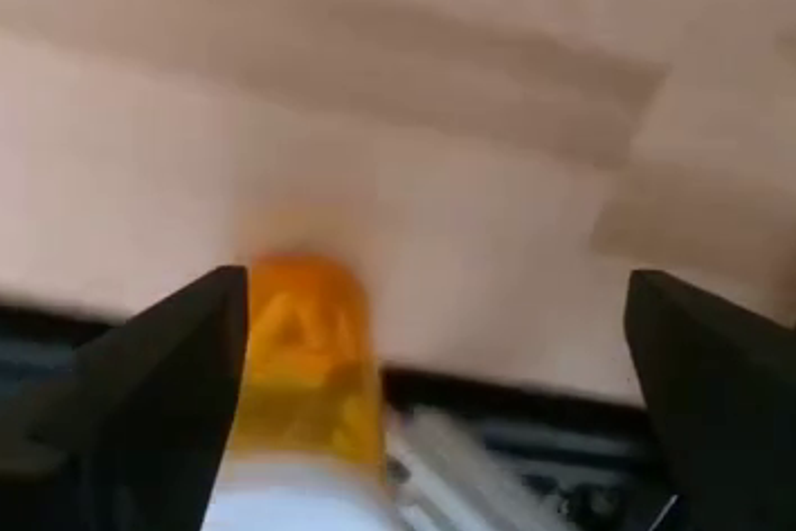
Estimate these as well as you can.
(1) Which way is the white cap from the hand, and how far along each of the hand's axes? Answer in a sentence.
Solution: I can touch the white cap with my fingertips by moving 2.4 centimeters to the left, 4.5 centimeters down and 0.0 centimeters forward.
